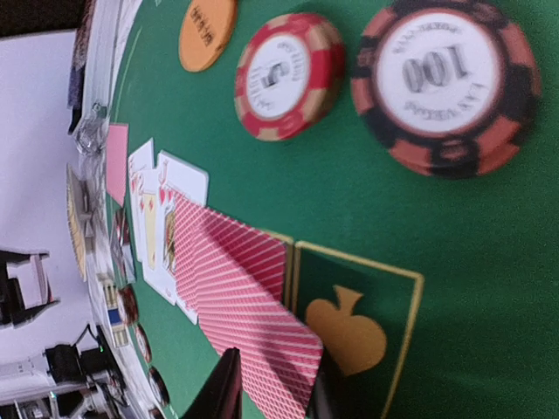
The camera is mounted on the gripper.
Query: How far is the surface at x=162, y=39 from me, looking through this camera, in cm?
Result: 17.4
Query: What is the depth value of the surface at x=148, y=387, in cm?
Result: 30.7
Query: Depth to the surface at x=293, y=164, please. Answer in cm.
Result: 9.5
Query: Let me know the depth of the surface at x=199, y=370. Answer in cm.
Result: 16.9
